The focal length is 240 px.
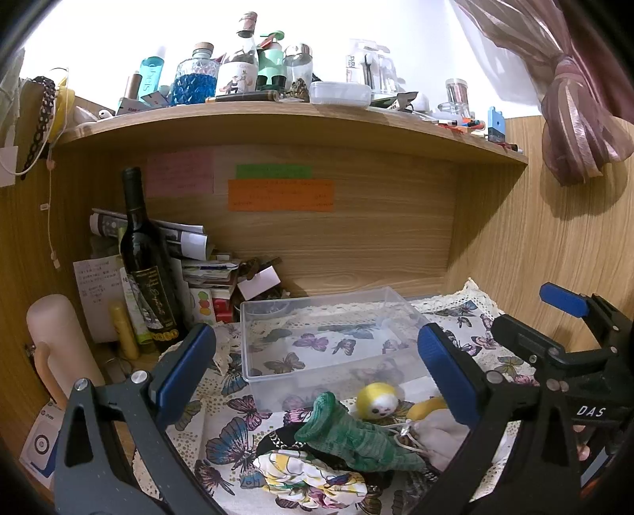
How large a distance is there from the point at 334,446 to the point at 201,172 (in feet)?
1.532

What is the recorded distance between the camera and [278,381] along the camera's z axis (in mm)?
225

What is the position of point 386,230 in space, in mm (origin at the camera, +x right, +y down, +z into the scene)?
(153, -56, 520)

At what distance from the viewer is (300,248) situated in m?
0.495

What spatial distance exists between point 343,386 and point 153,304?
26.8 centimetres

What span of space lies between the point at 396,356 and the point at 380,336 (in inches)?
5.66

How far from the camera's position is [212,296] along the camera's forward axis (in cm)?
37.0

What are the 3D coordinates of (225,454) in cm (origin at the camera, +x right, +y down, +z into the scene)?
(-9.4, 20.6, 17.4)

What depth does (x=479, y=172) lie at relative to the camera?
434 millimetres

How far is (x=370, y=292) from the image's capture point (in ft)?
1.343

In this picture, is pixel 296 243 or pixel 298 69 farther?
pixel 296 243

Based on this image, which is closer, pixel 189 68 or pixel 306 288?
pixel 189 68

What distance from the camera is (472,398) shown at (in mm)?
56

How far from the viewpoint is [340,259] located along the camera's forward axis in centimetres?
51.9

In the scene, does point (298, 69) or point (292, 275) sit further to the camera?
point (292, 275)

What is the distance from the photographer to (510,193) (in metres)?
0.355

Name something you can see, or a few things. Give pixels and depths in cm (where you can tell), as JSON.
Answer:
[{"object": "green sock", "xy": [352, 440], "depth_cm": 15.3}, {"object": "clear bin", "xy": [328, 337]}]

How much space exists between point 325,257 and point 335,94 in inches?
13.71
